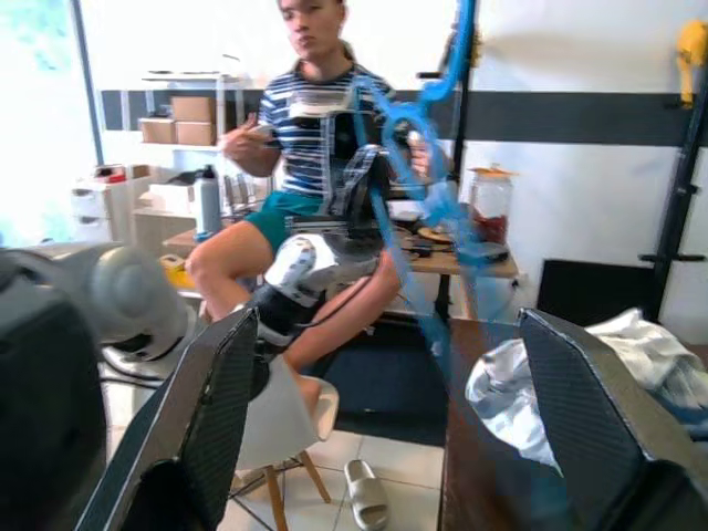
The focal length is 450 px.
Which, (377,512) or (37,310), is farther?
(377,512)

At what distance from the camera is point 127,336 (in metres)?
0.303

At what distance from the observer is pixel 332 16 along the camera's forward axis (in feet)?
3.829

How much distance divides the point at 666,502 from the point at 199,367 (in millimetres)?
76

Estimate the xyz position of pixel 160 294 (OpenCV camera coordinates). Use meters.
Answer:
(-0.144, 0.027, 0.326)

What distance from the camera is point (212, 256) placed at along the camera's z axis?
3.965 ft

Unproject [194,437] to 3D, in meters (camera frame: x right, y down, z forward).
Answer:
(-0.025, 0.028, 0.067)

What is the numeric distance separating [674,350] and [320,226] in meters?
0.554

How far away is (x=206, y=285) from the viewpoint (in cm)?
120.2

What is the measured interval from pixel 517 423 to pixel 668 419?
515 millimetres

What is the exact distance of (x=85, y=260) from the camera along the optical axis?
0.897ft

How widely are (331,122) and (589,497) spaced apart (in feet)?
1.245

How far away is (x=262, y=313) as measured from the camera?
0.403 meters

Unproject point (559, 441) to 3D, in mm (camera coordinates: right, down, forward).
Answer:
(42, 38, 90)

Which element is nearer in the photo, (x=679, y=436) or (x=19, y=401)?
(x=679, y=436)

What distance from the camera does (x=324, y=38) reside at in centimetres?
118.7

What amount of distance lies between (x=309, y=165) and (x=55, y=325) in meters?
1.161

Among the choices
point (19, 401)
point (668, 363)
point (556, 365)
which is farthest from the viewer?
point (668, 363)

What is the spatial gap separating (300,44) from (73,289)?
3.658ft

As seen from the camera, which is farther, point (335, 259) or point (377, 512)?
point (377, 512)

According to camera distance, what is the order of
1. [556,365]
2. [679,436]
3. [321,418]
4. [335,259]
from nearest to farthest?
[679,436], [556,365], [335,259], [321,418]

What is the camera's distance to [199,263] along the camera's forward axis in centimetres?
119.7

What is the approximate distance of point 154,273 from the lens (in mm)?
319
